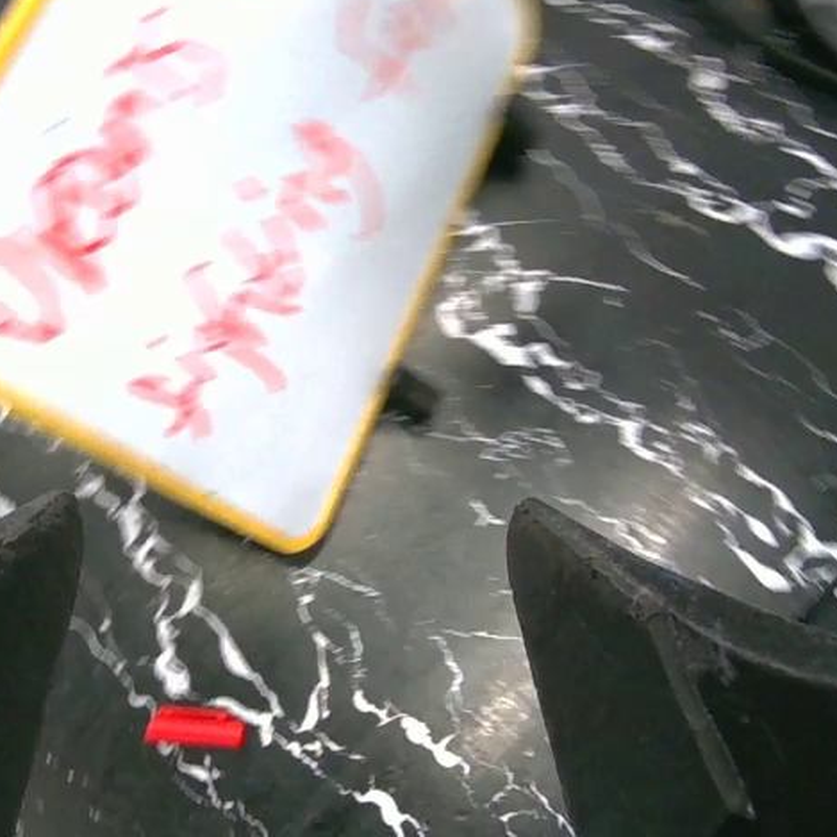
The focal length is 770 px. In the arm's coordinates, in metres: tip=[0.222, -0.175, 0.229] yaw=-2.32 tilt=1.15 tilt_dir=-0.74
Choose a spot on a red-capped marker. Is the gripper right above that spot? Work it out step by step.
Red-capped marker: pixel (182, 725)
Spot straight below the gripper: (307, 581)
Offset right in the image ≈ -0.055 m
Offset up in the image ≈ -0.062 m
Image right, in the arm's axes = (cos(yaw), sin(yaw)) = (cos(-2.32), sin(-2.32)) = (-0.681, -0.732)
Image up, in the arm's axes = (-sin(yaw), cos(yaw)) = (0.732, -0.681)
Move = offset right × image right + offset up × image up = -0.055 × (-0.681, -0.732) + (-0.062) × (0.732, -0.681) = (-0.008, 0.082) m
New position = tip + move = (0.222, -0.175) + (-0.008, 0.082) = (0.214, -0.093) m
Distance to move = √((-0.008)² + 0.082²) = 0.082 m
Lined up (within 0.02 m)? 0.082 ≥ 0.02, so no
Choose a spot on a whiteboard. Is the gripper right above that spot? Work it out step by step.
Whiteboard: pixel (147, 266)
Spot straight below the gripper: (307, 581)
Offset right in the image ≈ -0.050 m
Offset up in the image ≈ 0.090 m
Image right, in the arm's axes = (cos(yaw), sin(yaw)) = (cos(-2.32), sin(-2.32)) = (-0.681, -0.732)
Image up, in the arm's axes = (-sin(yaw), cos(yaw)) = (0.732, -0.681)
Move = offset right × image right + offset up × image up = -0.050 × (-0.681, -0.732) + 0.090 × (0.732, -0.681) = (0.100, -0.025) m
New position = tip + move = (0.222, -0.175) + (0.100, -0.025) = (0.322, -0.200) m
Distance to move = √(0.100² + (-0.025)²) = 0.103 m
Lined up (within 0.02 m)? 0.103 ≥ 0.02, so no
